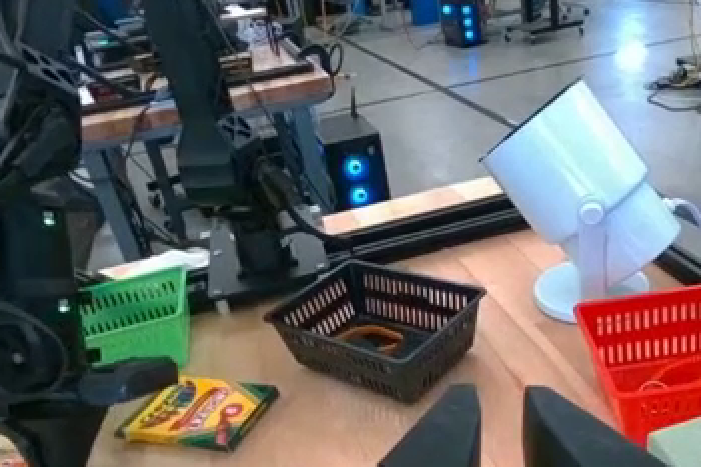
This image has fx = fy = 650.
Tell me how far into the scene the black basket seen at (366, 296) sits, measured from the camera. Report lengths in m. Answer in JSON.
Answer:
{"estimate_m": 0.607}
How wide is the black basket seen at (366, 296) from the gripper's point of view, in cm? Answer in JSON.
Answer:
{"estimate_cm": 16.6}
